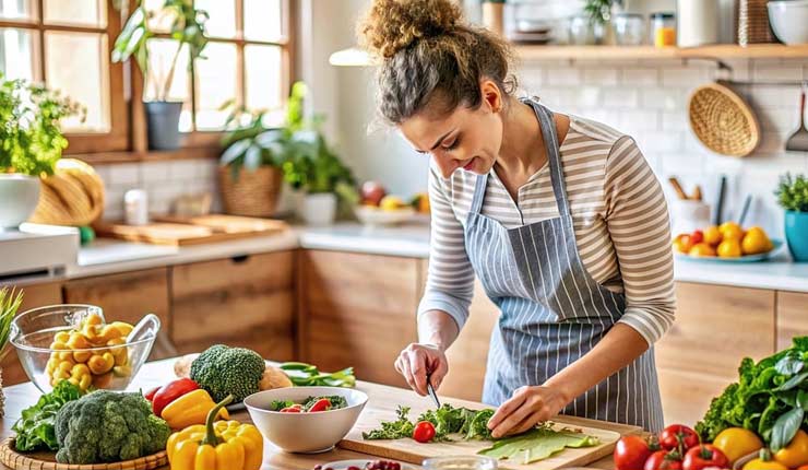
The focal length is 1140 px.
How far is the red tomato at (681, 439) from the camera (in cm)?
187.2
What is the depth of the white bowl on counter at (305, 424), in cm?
215.0
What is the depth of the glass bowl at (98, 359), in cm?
243.9
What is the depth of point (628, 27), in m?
4.48
